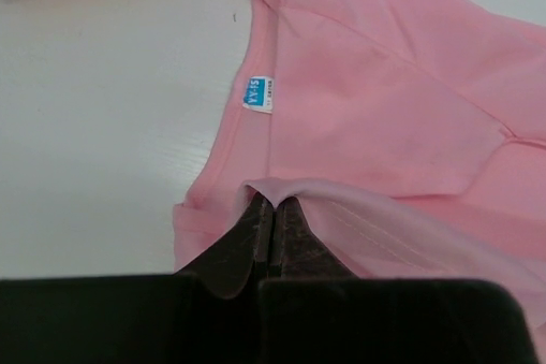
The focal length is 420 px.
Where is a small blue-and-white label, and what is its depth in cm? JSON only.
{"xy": [259, 88], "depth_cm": 29.2}
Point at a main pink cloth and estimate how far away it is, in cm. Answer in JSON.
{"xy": [449, 139], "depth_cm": 27.1}
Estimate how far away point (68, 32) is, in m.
0.309
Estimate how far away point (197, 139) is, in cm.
28.9
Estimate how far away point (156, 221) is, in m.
0.282
